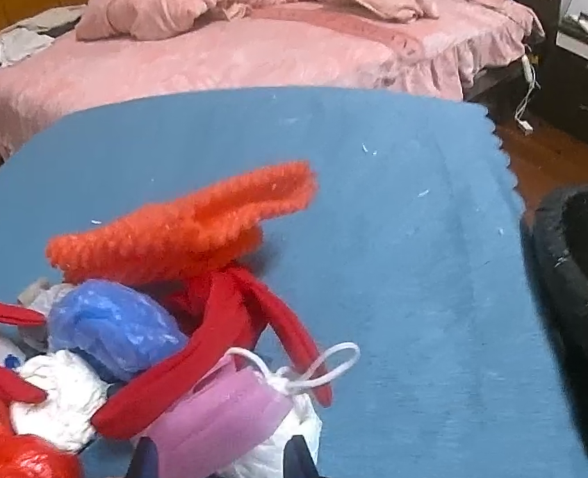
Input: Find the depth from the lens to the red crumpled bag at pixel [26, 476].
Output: approx. 0.132 m
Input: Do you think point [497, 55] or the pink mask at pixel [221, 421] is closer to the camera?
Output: the pink mask at pixel [221, 421]
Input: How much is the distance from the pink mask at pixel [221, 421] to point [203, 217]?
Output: approx. 0.093 m
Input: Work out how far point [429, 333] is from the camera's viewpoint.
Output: approx. 0.241 m
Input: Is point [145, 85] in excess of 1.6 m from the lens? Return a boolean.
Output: false
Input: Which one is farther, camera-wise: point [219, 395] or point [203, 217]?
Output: point [203, 217]
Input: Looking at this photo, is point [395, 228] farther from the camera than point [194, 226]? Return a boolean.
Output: true
